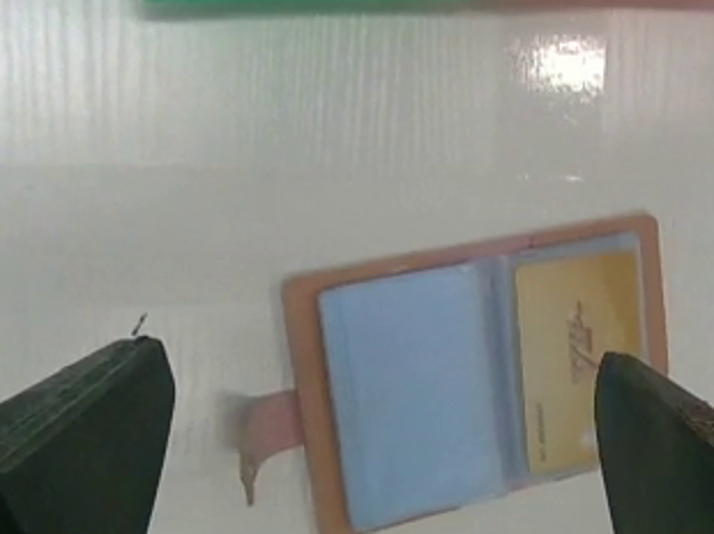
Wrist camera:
**I'd like the distance from the camera to pixel x=500, y=371. (in centimeters)**
About 35.6 centimetres.

**Which would the camera see as farther away: pixel x=51, y=399 or pixel x=475, y=47?**
Pixel x=475, y=47, I'd say.

**What distance separates pixel x=533, y=5 from the camera in centimeters?**
Its depth is about 34.8 centimetres.

**dist pixel x=270, y=302 to pixel x=51, y=399 in centimeters?**
Straight line: 21.5 centimetres.

**What's the range from the camera to pixel x=335, y=525 in centimeters?**
34.7 centimetres from the camera.

**Please tell me the depth of pixel x=97, y=3 as seen from the camera. (in centimeters)**
Depth: 30.3 centimetres.

**What is the direct line distance between pixel x=500, y=371 and pixel x=475, y=47 in centimeters?**
About 12.7 centimetres, straight-line.

**i need the depth for pixel x=270, y=302
(in centimeters)**
Around 33.1 centimetres.

